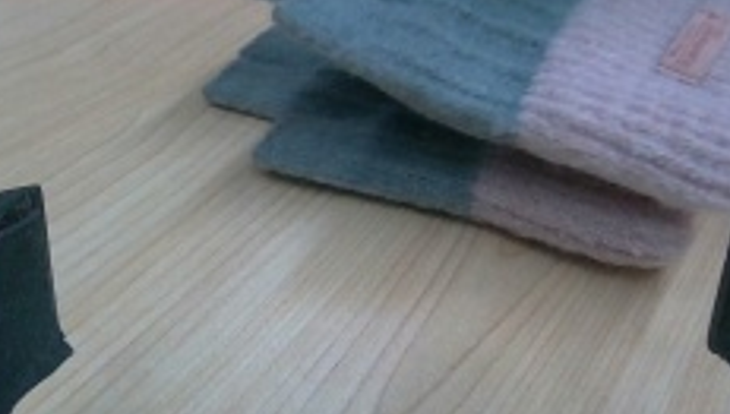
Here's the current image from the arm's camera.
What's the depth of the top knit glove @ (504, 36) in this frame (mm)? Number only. 174
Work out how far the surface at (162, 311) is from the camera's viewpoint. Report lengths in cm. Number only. 16.5
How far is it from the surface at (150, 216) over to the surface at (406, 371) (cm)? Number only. 8.6
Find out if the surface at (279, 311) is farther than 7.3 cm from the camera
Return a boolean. True
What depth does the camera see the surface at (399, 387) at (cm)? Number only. 15.0
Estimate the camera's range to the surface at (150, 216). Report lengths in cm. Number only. 19.1
